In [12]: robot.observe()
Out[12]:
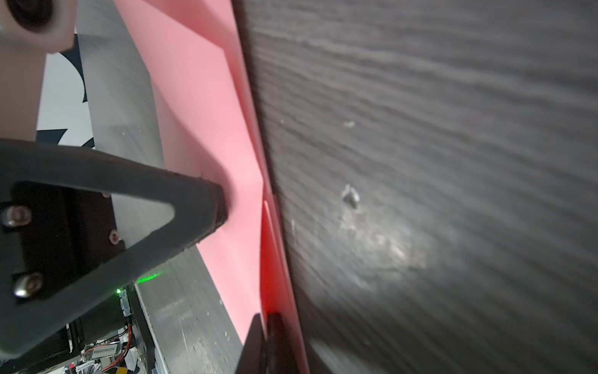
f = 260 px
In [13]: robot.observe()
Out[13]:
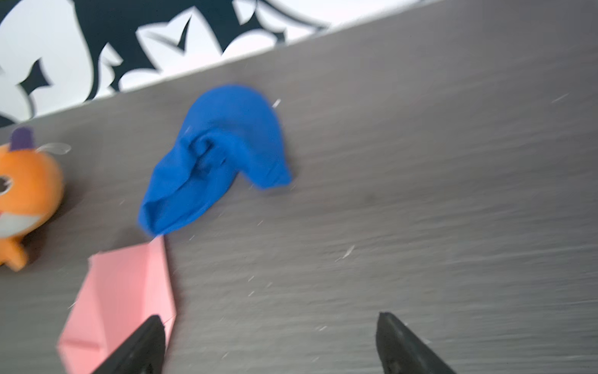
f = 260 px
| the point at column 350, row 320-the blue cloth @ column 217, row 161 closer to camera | the point at column 350, row 320 |
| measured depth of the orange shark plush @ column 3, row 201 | 11.1 in |
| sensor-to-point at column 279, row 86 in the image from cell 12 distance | 2.7 in |
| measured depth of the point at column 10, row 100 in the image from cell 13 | 18.5 in |
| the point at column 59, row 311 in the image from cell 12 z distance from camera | 3.1 in |
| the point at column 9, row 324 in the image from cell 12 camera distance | 2.9 in |
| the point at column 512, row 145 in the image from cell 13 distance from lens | 11.2 in |
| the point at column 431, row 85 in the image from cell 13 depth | 13.0 in |
